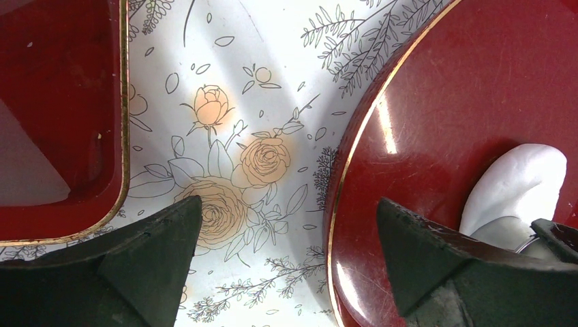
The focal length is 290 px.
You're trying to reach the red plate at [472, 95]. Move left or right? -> Right
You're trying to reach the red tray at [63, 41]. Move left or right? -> Left
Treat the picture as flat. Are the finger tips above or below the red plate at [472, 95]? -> Below
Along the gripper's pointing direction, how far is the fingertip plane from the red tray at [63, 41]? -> 3.1 cm
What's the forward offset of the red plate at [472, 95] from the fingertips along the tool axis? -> 7.1 cm
